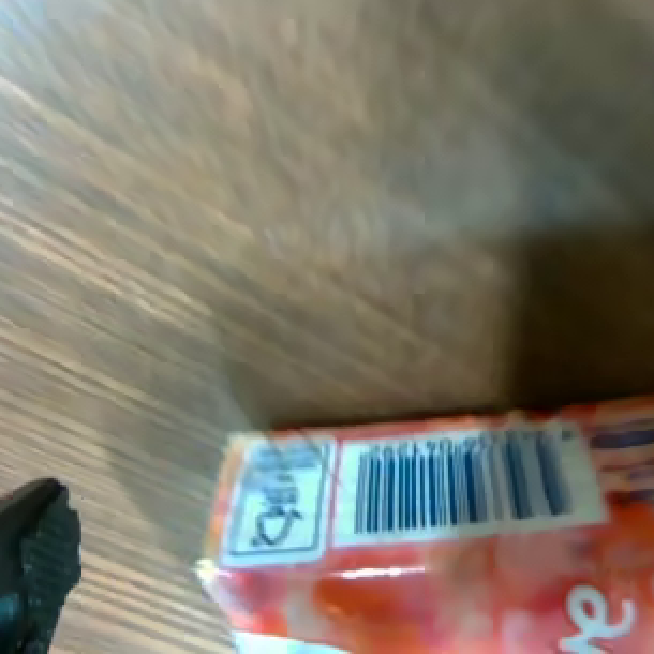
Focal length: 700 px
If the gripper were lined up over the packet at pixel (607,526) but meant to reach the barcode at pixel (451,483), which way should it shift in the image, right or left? left
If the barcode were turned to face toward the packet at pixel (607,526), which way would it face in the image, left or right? right
